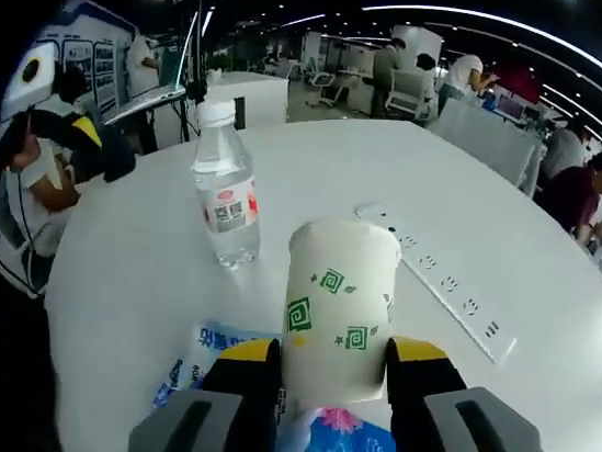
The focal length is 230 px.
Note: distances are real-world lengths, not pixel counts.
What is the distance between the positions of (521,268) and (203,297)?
21.07 inches

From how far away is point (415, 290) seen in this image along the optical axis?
264mm

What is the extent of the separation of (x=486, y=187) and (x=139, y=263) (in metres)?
0.827

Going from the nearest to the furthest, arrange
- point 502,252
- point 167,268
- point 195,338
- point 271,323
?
point 195,338
point 271,323
point 167,268
point 502,252

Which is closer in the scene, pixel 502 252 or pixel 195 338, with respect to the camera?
pixel 195 338

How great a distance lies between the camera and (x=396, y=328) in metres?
0.224

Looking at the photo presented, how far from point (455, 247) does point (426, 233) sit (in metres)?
0.059

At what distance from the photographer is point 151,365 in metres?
0.178

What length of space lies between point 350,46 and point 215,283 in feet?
20.190

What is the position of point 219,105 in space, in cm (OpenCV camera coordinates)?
(-6.9, -9.9, 16.5)

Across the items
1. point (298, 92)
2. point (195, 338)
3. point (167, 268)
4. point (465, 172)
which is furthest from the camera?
point (298, 92)

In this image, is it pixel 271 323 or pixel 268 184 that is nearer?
pixel 271 323

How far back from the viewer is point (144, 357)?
18.4cm

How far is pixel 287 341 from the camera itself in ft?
0.329

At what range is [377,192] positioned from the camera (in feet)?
1.397

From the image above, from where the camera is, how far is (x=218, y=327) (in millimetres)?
209

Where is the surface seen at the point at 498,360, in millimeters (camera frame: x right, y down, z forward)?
(245, 170, 173)

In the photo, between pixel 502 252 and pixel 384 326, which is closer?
pixel 384 326

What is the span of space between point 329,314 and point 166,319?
0.226 meters

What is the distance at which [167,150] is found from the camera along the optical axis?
56.1 cm

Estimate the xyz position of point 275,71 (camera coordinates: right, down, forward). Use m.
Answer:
(-0.667, -3.535, 4.459)

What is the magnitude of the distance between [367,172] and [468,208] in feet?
0.801

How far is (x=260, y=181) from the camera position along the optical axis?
0.434m
